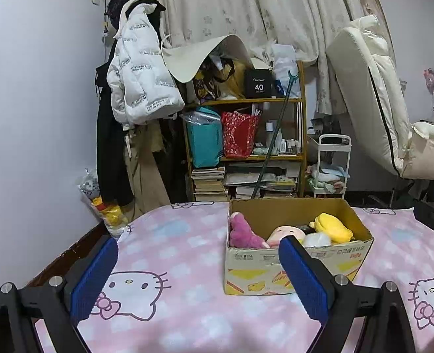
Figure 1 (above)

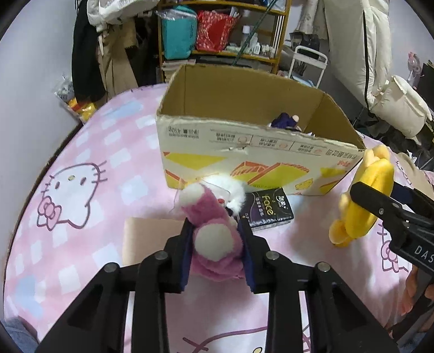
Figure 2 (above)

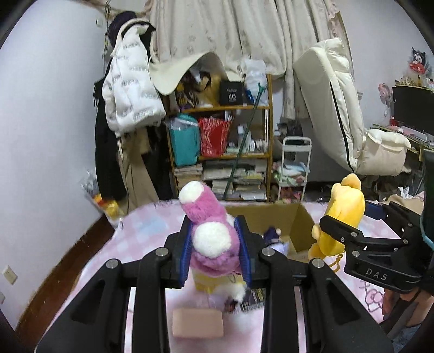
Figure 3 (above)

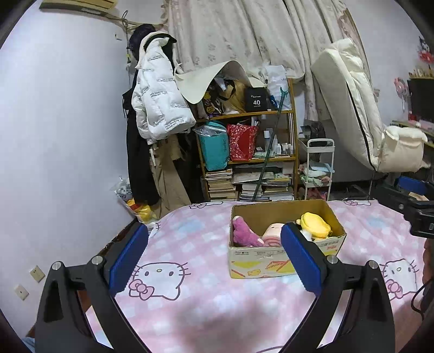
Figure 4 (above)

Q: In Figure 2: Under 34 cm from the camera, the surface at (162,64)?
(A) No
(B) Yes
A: (A) No
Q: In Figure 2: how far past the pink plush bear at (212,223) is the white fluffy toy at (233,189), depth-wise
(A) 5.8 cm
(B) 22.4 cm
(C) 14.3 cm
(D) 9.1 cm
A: (D) 9.1 cm
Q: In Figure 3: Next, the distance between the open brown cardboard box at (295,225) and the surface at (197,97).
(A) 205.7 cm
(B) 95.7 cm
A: (B) 95.7 cm
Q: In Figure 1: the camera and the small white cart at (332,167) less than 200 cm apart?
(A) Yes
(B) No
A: (A) Yes
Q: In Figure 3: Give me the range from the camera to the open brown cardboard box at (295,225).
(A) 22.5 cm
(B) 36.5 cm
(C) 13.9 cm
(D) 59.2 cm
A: (B) 36.5 cm
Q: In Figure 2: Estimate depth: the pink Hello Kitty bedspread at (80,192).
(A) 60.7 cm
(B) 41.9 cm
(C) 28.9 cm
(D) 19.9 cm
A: (D) 19.9 cm
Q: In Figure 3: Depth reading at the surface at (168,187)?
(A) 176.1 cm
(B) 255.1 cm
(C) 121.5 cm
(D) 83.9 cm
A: (C) 121.5 cm
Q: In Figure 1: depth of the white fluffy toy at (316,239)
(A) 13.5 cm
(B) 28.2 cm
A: (B) 28.2 cm
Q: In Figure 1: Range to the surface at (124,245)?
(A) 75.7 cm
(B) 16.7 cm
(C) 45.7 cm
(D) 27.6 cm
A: (C) 45.7 cm
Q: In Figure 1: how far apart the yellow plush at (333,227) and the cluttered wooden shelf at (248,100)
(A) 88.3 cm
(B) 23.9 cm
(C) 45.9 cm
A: (A) 88.3 cm
